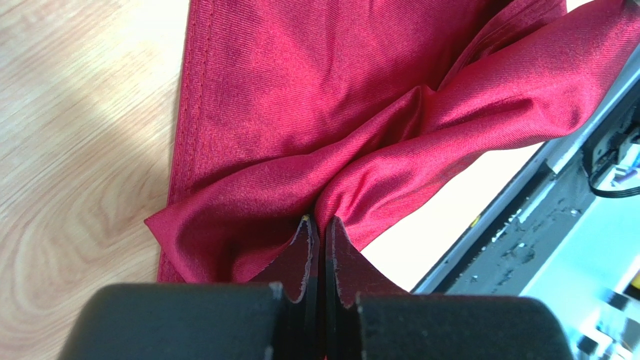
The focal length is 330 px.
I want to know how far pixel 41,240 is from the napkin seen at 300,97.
About 4.0 in.
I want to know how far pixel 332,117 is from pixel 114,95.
About 3.2 in.
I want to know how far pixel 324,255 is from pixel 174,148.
About 2.5 in.
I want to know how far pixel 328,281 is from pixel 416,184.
About 3.5 in.
